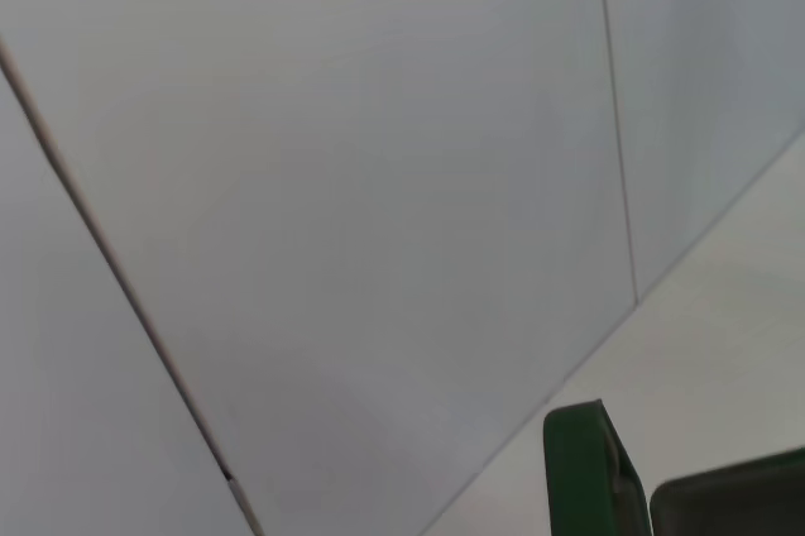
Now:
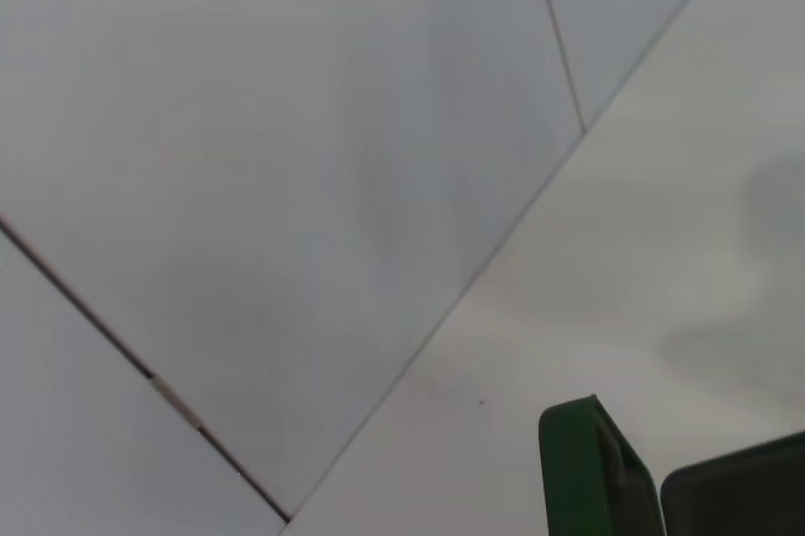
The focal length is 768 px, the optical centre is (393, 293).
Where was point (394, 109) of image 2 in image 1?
[481, 261]
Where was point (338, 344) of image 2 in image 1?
[393, 472]
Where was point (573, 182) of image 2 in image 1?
[623, 350]
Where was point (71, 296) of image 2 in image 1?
[183, 391]
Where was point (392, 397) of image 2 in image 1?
[431, 533]
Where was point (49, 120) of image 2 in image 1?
[205, 233]
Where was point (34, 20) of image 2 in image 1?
[214, 148]
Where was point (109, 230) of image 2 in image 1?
[228, 336]
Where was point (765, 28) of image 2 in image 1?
out of view
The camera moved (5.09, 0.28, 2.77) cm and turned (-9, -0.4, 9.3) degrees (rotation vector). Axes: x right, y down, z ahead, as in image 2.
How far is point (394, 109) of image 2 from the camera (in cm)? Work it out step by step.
Same point in image 1: (481, 261)
Lens distortion: small
Without the rotation = (481, 261) rotated by (9, 0.4, -9.3) degrees = (472, 124)
Disparity in x = 472 − 394 = 78 px
Pixels from centre = 472 − 393 = 79 px
Depth = (focal length × move right − pixels from centre × move ahead) / disparity = (768 × 5.09 − 79 × 2.77) / 78 = (3909.12 − 218.83) / 78 = 3690.29 / 78 = 47.3 cm
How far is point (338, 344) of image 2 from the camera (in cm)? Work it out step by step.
Same point in image 1: (393, 472)
Lens distortion: small
Without the rotation = (393, 472) rotated by (9, 0.4, -9.3) degrees = (417, 346)
Disparity in x = 417 − 338 = 79 px
Pixels from centre = 417 − 393 = 24 px
Depth = (focal length × move right − pixels from centre × move ahead) / disparity = (768 × 5.09 − 24 × 2.77) / 79 = (3909.12 − 66.48) / 79 = 3842.64 / 79 = 48.6 cm
